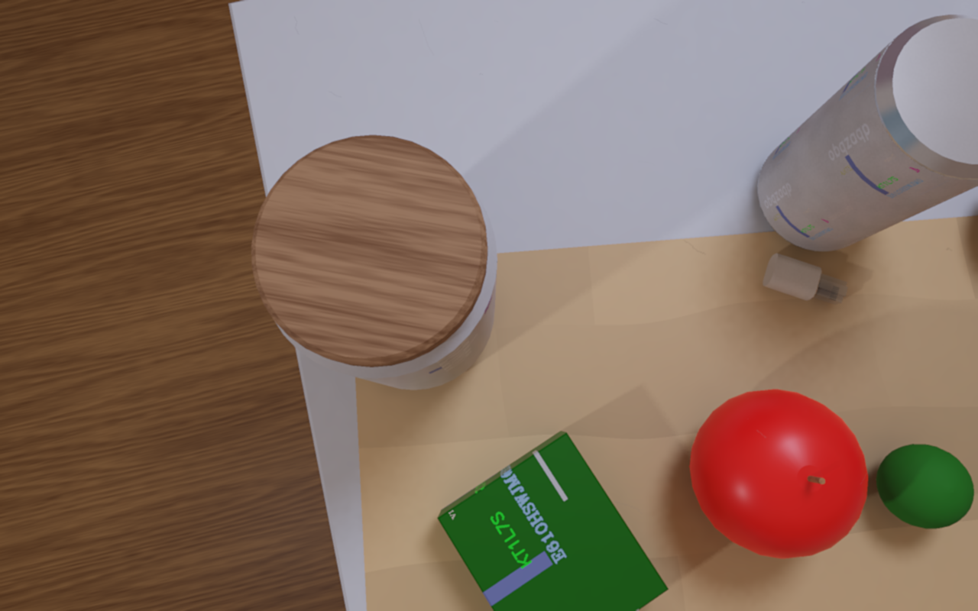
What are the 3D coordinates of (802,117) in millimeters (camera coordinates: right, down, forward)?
(176, -106, 379)

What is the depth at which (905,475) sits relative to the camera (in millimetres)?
317

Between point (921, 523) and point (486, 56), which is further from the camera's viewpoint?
point (486, 56)

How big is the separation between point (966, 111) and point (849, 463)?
5.69 inches

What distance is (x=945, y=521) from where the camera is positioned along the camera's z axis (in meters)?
0.311

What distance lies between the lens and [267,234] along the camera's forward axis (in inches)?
8.60

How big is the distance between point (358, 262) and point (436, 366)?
0.173 feet

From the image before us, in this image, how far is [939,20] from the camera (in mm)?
256

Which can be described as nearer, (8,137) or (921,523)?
(921,523)

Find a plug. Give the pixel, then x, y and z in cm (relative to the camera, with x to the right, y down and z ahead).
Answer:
(802, 280), at (16.3, -1.3, 35.1)

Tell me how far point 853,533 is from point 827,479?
89 mm

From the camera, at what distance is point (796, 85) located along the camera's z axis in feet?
1.252

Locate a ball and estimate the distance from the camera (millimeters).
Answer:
[924,486], 310 millimeters

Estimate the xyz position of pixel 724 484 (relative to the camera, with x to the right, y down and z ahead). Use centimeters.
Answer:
(10.2, 7.7, 29.2)

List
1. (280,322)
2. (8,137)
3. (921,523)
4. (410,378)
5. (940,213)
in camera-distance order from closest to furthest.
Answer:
(280,322)
(410,378)
(921,523)
(940,213)
(8,137)

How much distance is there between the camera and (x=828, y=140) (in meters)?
0.290

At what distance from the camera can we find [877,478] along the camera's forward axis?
13.11 inches

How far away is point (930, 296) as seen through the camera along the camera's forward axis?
0.362 m

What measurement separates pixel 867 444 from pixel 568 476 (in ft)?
0.530
